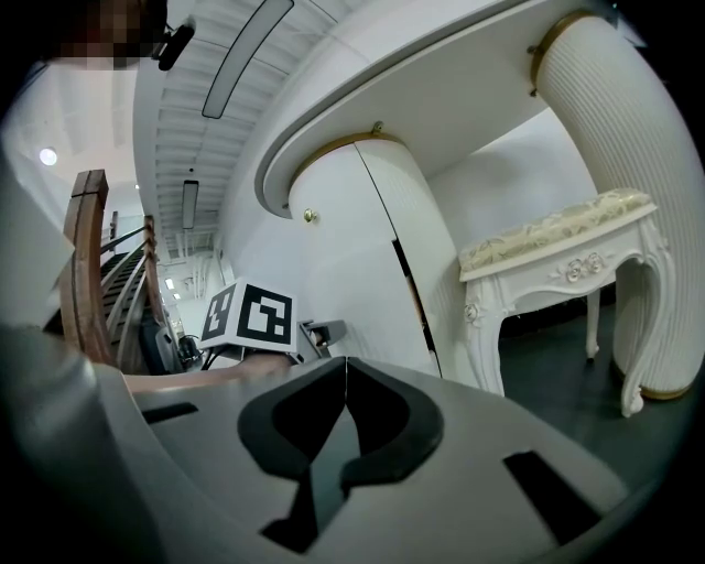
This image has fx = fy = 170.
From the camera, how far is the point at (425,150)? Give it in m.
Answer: It's about 0.399 m away.
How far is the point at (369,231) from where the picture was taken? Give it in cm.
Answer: It's about 28.8 cm away.
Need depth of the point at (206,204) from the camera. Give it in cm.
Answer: About 235.0 cm from the camera.
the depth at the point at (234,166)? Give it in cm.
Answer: Roughly 194.8 cm from the viewpoint.
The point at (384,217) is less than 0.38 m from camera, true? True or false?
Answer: true
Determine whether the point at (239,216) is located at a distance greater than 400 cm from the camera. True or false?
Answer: false
